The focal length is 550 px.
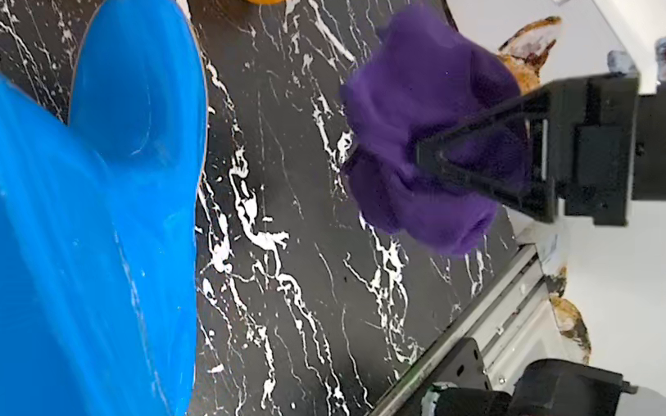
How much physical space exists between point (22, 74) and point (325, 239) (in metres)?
0.279

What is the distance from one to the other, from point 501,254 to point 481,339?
0.115 meters

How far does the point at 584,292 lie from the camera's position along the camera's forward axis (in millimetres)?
802

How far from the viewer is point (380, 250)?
551mm

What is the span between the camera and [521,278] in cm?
75.2

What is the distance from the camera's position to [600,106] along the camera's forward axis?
32.6 cm

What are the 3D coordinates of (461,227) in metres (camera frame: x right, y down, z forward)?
(0.071, 0.012, 0.371)

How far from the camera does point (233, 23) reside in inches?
17.59

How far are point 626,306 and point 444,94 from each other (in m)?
0.538

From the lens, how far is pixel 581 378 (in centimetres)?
49.1

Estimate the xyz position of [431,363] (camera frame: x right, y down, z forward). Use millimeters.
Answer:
(88, 144, 586)

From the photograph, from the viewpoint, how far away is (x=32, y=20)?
1.020 feet

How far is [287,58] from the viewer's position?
0.491 m

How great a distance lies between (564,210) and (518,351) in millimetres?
420

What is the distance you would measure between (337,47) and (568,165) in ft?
0.906

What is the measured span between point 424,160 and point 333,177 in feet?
0.552

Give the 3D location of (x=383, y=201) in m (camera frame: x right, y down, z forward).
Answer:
(0.027, -0.004, 0.382)

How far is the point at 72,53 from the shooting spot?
0.329 meters
